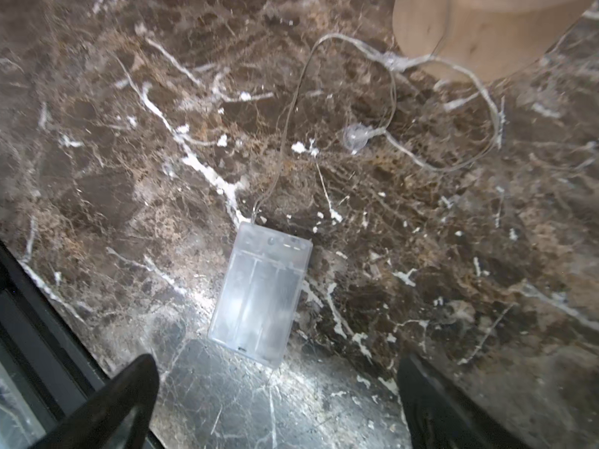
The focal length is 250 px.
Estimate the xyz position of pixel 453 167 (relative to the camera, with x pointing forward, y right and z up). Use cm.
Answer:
(17.6, 10.1, 3.5)

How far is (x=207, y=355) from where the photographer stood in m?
0.175

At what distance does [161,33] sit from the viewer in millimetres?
227

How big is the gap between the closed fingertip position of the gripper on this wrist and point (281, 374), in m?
0.084

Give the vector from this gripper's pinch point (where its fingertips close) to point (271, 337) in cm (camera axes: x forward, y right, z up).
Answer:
(6.6, -1.0, -1.8)

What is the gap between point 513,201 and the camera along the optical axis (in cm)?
16.8

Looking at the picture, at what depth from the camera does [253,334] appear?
0.162m

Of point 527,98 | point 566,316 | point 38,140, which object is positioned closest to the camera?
point 566,316

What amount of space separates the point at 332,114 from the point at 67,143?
0.249 meters

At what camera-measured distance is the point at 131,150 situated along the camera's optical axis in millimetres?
210

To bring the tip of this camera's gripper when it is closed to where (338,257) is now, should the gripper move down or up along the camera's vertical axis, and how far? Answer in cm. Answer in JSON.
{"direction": "up", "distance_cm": 2.9}

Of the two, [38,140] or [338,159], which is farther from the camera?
[38,140]

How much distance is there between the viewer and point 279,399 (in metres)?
0.165

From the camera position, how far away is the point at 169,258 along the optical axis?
0.623 feet

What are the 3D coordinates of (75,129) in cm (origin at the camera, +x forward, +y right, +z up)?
(22.2, -21.7, 8.6)

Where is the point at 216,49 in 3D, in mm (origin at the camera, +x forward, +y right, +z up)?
(215, -74, 144)

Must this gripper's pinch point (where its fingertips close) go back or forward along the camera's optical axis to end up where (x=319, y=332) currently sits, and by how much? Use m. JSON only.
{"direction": "forward", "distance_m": 0.074}

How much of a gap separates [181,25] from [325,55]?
0.142 metres

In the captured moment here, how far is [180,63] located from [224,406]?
26.4cm

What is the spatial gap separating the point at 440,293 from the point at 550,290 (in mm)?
58

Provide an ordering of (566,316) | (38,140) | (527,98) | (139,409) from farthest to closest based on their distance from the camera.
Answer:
(38,140) > (527,98) > (566,316) > (139,409)

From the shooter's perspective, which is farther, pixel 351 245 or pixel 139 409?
pixel 351 245

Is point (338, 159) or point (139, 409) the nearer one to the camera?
point (139, 409)

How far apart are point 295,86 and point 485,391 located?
225mm

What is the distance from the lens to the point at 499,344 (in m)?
0.157

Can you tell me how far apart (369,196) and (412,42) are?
10.9 cm

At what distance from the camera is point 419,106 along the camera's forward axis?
18.5 centimetres
